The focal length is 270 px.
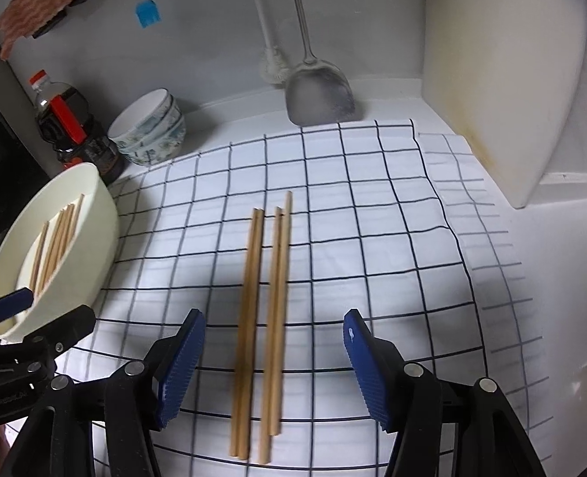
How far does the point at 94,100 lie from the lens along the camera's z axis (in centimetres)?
35.5

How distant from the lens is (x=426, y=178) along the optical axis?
0.936ft

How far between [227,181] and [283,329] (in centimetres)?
20.0

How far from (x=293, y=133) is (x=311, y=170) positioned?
60 millimetres

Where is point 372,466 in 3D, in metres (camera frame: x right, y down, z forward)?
(0.060, 0.159, 0.135)

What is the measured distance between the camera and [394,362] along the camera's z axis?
7.9 centimetres

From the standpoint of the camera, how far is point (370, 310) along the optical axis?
0.210 meters

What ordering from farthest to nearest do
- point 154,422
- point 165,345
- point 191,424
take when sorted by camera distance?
point 191,424 → point 165,345 → point 154,422

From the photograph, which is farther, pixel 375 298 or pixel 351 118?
pixel 351 118

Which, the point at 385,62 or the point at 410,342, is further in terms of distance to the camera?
the point at 385,62

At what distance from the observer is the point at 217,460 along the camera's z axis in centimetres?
15.1

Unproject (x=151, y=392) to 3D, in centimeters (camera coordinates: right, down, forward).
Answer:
(-4.2, 4.6, 6.4)

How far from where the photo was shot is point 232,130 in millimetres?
417

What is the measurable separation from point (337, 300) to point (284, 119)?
0.311m

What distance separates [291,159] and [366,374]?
28.0cm

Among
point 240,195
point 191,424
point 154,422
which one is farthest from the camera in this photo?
point 240,195

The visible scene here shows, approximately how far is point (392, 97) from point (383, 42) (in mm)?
103

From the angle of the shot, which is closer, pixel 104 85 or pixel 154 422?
pixel 154 422

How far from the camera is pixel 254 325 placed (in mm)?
216

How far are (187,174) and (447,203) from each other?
1.055ft

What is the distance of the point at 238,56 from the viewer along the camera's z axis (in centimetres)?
35.3

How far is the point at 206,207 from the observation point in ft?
1.022

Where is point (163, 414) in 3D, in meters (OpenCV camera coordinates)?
(-0.037, 0.051, 0.060)
